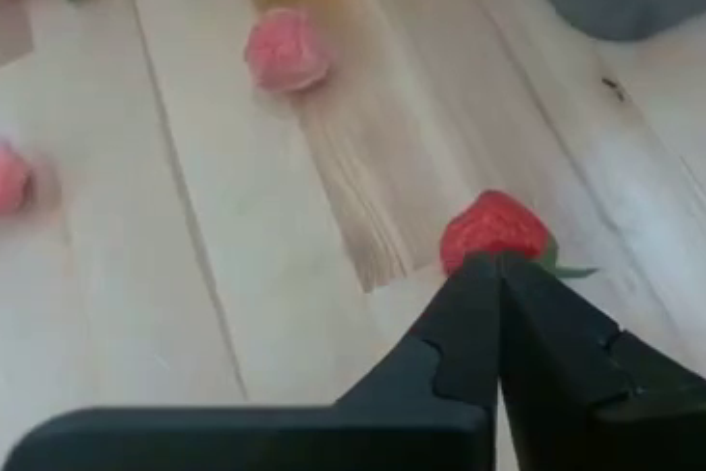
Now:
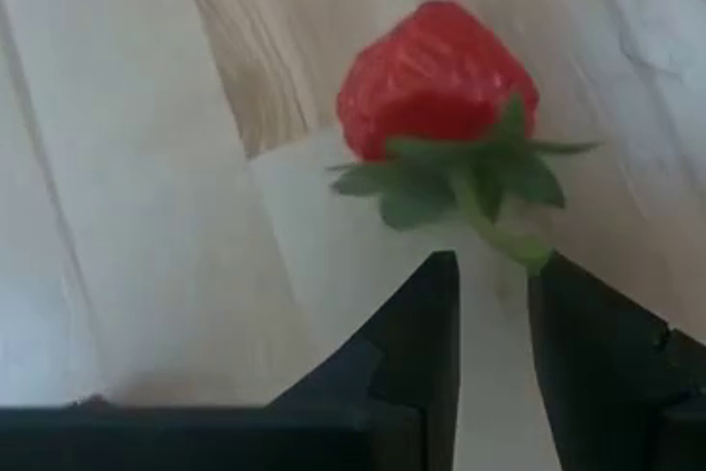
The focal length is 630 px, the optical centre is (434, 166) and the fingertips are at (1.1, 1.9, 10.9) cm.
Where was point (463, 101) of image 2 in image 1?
[519, 245]
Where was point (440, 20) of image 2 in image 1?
[501, 200]
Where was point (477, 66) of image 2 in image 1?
[525, 226]
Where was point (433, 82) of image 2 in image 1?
[501, 234]
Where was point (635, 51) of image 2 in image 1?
[607, 218]
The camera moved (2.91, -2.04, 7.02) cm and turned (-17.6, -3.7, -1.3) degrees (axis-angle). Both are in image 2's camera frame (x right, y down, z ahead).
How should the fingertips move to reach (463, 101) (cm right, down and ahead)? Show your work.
Match in image 1: (519, 245)
Lens distortion: small
Without the rotation = (519, 245) rotated by (17.6, 3.7, 1.3) degrees = (562, 52)
Parallax in x = 562 - 463 = 99 px
Pixels from centre = 562 - 434 = 128 px
Depth = (focal length * move right - pixels from centre * move ahead) / parallax = (630 * 2.91 - 128 * 7.02) / 99 = (1833.3 - 898.56) / 99 = 934.74 / 99 = 9.4 cm
Right of the camera = (x - centre x) * depth / focal length = (463 - 434) * 9.4 / 630 = 0.4 cm
Down from the camera = (y - centre y) * depth / focal length = (101 - 166) * 9.4 / 630 = -1.0 cm
Offset = (right, down, depth) - fingertips = (0.4, -1.0, 9.4) - (1.1, 1.9, 10.9) = (-0.7, -2.9, -1.5) cm
If I closed now, would that point be between the fingertips? no
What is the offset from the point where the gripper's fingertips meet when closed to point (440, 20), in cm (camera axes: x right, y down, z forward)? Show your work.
Match in image 1: (501, 200)
Lens distortion: small
Without the rotation = (501, 200) rotated by (17.6, 3.7, 1.3) degrees = (547, 4)
Parallax in x = 547 - 440 = 107 px
Pixels from centre = 547 - 434 = 113 px
Depth = (focal length * move right - pixels from centre * move ahead) / parallax = (630 * 2.91 - 113 * 7.02) / 107 = (1833.3 - 793.26) / 107 = 1040.04 / 107 = 9.7 cm
Right of the camera = (x - centre x) * depth / focal length = (440 - 434) * 9.7 / 630 = 0.1 cm
Down from the camera = (y - centre y) * depth / focal length = (20 - 166) * 9.7 / 630 = -2.2 cm
Offset = (right, down, depth) - fingertips = (0.1, -2.2, 9.7) - (1.1, 1.9, 10.9) = (-1.0, -4.1, -1.2) cm
If I closed now, would that point be between the fingertips? no
